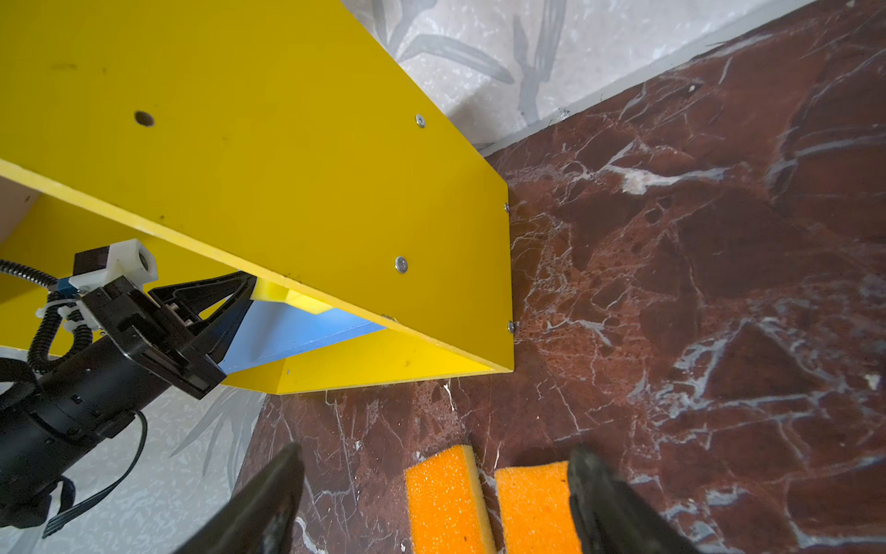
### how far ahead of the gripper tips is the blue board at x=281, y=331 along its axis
18.6 cm from the fingertips.

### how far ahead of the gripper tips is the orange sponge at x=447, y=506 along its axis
8.4 cm from the fingertips.

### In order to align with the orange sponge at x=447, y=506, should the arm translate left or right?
Right, judging by the image.

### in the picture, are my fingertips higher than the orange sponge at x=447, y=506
Yes.

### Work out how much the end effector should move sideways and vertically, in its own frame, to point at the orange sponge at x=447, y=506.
It's 1.5 cm to the right and 17.6 cm down in the gripper's frame.

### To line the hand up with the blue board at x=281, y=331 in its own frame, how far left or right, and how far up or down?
The alignment correction needed for the blue board at x=281, y=331 in the tool frame is 14.0 cm to the left and 8.9 cm down.

